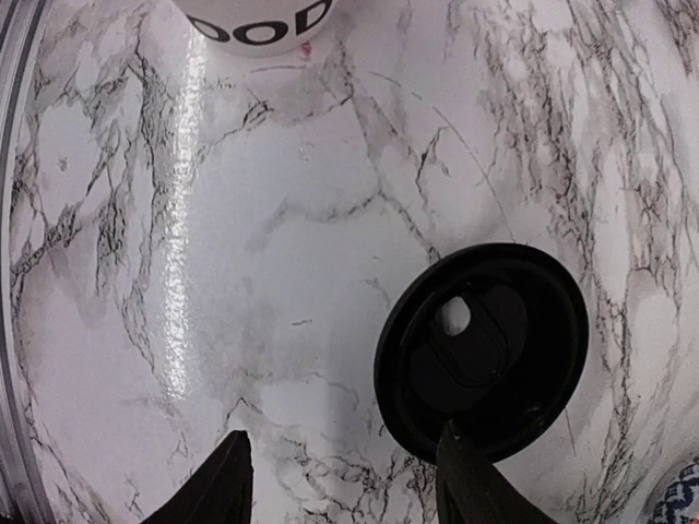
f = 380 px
Give the depth of pixel (229, 140) relative to the camera. Reply in plain English.
The depth is 0.139 m.

Next, the distance between pixel (589, 16) and the loose black lid at (481, 361). Reply in plain English.
0.191 m or so.

In this photo, does the loose black lid at (481, 361) lie less than 0.3 m from the point the shot was taken from?
Yep

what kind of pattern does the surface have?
it has a marble look, pale with grey veins running through it.

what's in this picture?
a gripper's view of a black lid and part of a lettered white container on a shiny veined surface.

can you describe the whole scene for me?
a pale, grey-veined surface is seen from above, with a glossy streak of light on its left side. a round black plastic piece with a hole in it lies towards the right, and the bottom of a whitish container with dark letters shows at the top. two dark gripper fingers poke in from the bottom edge, and a bit of something with a blue and white pattern is in the bottom right corner.

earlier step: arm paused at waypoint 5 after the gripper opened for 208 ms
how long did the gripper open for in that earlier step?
208 ms

camera to pixel (589, 16) distance pls
Reply in plain English.
Around 0.144 m.

